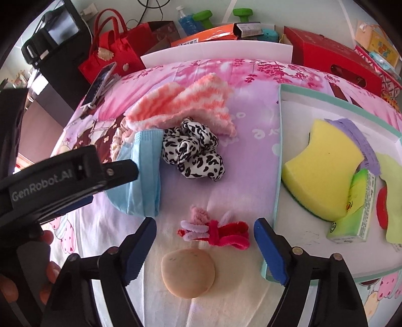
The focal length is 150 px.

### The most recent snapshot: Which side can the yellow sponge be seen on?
right

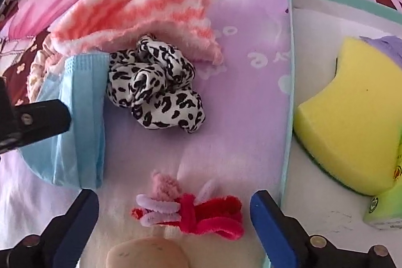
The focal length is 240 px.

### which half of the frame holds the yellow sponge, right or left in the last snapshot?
right

